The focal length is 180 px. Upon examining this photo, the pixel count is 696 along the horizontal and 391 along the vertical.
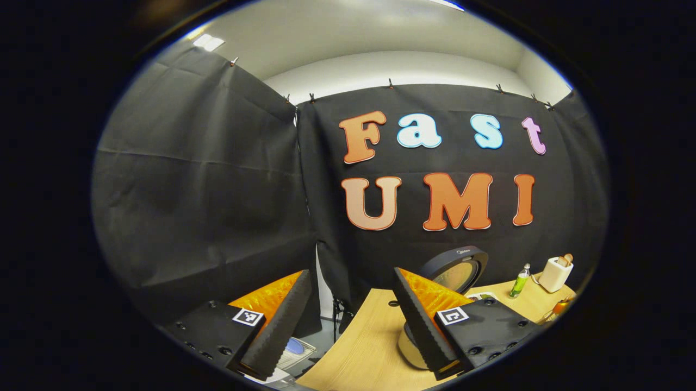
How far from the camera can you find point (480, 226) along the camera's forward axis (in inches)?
26.42

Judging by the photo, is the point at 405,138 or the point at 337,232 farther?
the point at 337,232

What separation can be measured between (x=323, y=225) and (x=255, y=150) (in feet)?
2.16

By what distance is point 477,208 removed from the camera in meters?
0.68

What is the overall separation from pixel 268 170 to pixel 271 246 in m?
0.40

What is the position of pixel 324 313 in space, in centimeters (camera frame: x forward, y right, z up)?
(114.5, -20.1, -110.2)

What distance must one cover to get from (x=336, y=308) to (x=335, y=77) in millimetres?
2119

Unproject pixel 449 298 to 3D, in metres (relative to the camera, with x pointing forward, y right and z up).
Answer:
(0.085, 0.069, -0.079)

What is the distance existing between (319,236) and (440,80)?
144.0 cm

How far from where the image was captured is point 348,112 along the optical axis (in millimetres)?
980

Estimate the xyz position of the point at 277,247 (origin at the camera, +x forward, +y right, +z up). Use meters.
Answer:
(0.717, -0.326, -0.259)

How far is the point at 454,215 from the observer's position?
0.73m

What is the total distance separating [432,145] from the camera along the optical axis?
0.78 metres

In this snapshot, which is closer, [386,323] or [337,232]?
[386,323]

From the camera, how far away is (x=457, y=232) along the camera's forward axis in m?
0.74

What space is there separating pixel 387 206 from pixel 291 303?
2.763ft

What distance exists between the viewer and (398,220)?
0.88m

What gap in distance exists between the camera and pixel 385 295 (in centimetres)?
77.1

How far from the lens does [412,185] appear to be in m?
0.83

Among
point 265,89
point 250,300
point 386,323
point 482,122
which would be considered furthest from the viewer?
point 265,89

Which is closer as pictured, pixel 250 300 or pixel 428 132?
pixel 250 300

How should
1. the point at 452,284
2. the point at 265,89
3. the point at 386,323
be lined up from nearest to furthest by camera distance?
the point at 452,284, the point at 386,323, the point at 265,89

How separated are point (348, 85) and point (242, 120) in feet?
2.74
